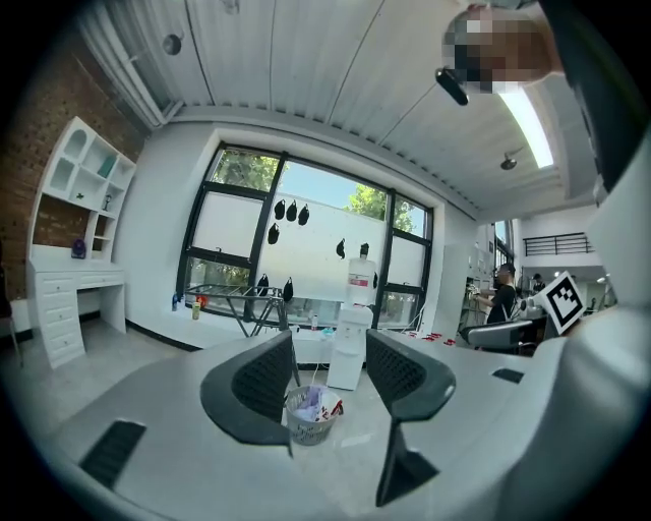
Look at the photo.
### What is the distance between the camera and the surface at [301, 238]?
6.2 feet

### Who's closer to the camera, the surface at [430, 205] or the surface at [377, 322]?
the surface at [377, 322]

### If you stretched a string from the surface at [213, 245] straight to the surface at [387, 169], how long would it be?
8.1 feet

